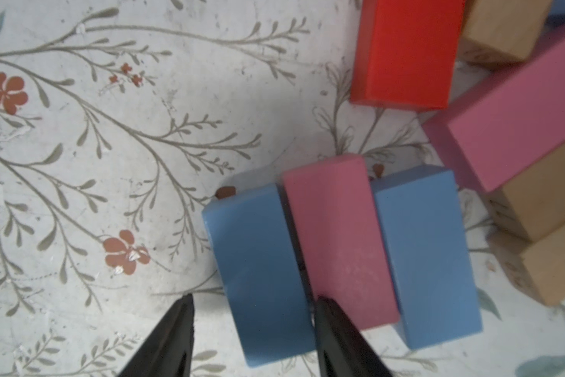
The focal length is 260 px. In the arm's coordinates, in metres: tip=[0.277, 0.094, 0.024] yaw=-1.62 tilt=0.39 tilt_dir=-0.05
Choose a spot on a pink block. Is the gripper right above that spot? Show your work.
Pink block: pixel (335, 239)
Where the gripper would land: (259, 309)
Gap right in the image ~ 0.027 m
Gap up in the image ~ 0.026 m
Image right, in the arm's axes = (cos(yaw), sin(yaw)) = (cos(-1.62), sin(-1.62)) = (-0.049, -0.999)
Image up, in the arm's axes = (-sin(yaw), cos(yaw)) = (0.999, -0.049)
Move = gap right * image right + gap up * image up = 0.027 * (-0.049, -0.999) + 0.026 * (0.999, -0.049) = (0.025, -0.028) m
Target = tip + move = (0.277, 0.094) + (0.025, -0.028) = (0.302, 0.066) m
Length of the move = sqrt(0.025**2 + (-0.028)**2) = 0.038 m
Lined up (within 0.02 m)? 0.038 >= 0.02, so no
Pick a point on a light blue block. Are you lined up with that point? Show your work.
Light blue block: pixel (255, 271)
Where the gripper would land: (259, 309)
Gap right in the image ~ -0.002 m
Gap up in the image ~ 0.014 m
Image right, in the arm's axes = (cos(yaw), sin(yaw)) = (cos(-1.62), sin(-1.62)) = (-0.049, -0.999)
Image up, in the arm's axes = (-sin(yaw), cos(yaw)) = (0.999, -0.049)
Move = gap right * image right + gap up * image up = -0.002 * (-0.049, -0.999) + 0.014 * (0.999, -0.049) = (0.014, 0.001) m
Target = tip + move = (0.277, 0.094) + (0.014, 0.001) = (0.291, 0.095) m
Length of the move = sqrt(0.014**2 + 0.001**2) = 0.014 m
Lined up (within 0.02 m)? 0.014 < 0.02, so yes
